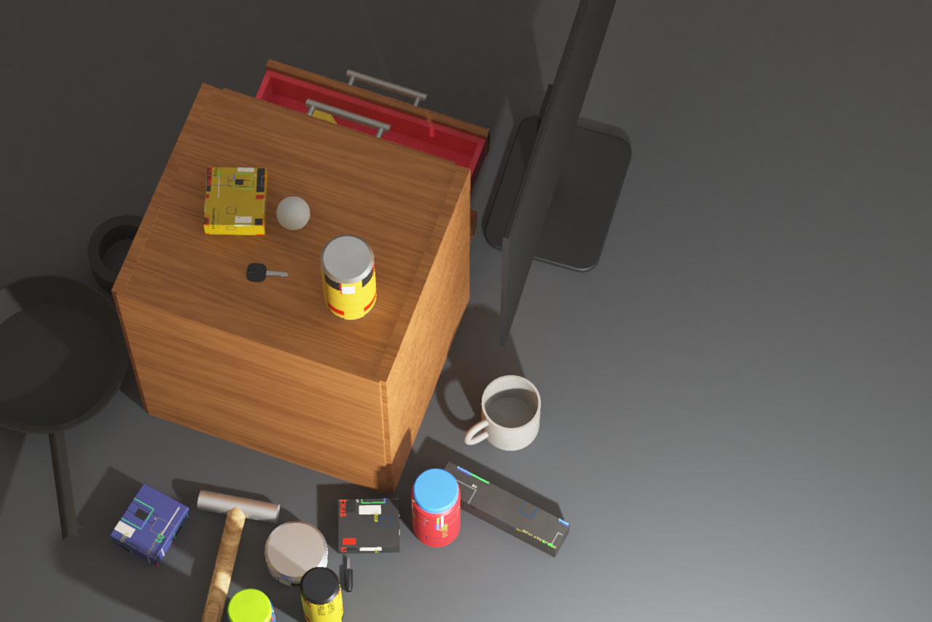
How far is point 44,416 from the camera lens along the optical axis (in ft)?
13.440

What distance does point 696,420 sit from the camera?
4100 millimetres

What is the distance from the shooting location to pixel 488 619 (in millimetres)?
3987

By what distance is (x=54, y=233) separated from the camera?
165.75 inches

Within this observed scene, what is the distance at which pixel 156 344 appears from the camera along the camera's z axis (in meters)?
3.827

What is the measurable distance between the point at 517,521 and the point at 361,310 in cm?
47.5

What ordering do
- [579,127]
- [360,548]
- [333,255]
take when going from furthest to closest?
[579,127] → [360,548] → [333,255]

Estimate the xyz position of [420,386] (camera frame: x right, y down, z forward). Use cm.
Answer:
(-6.2, 10.2, 397.5)

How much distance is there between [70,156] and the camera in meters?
4.257

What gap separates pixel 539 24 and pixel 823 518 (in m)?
0.861

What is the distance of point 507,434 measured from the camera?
13.199 feet

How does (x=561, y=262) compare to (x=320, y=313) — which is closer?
(x=320, y=313)

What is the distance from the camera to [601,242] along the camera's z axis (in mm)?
4195

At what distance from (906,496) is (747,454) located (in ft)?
0.742

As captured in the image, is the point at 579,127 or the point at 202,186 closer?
the point at 202,186

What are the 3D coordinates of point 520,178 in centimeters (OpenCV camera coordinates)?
(7.9, -19.1, 423.4)

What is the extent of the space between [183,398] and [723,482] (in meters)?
0.755
